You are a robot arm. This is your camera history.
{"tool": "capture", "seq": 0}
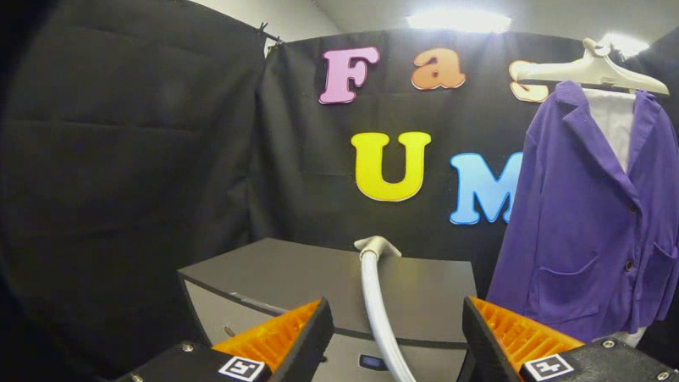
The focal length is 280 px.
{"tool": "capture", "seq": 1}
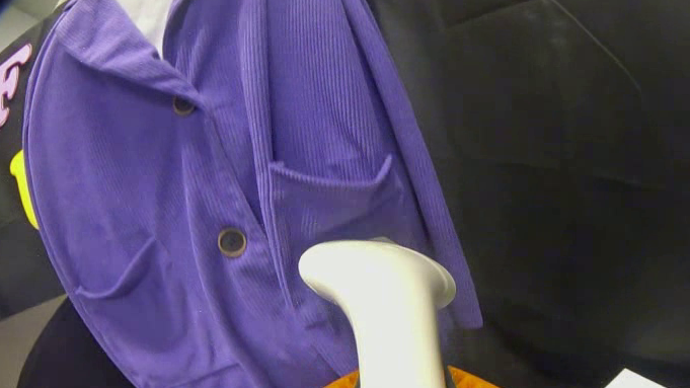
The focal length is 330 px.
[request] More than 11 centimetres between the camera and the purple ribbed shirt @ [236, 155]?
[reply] Yep.
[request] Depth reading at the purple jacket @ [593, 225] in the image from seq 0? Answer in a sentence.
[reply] I'd say 32.3 centimetres.
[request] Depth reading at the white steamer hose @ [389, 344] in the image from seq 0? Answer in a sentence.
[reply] The white steamer hose @ [389, 344] in the image from seq 0 sits about 25.5 centimetres away.
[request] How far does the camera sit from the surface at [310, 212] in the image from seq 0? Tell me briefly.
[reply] Maybe 111.9 centimetres.
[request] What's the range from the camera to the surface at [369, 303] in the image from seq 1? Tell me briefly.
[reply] 13.6 centimetres from the camera.
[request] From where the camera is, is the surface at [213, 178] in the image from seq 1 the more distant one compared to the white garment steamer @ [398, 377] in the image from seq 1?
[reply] Yep.
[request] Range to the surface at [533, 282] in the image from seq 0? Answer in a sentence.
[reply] That's 37.2 centimetres.
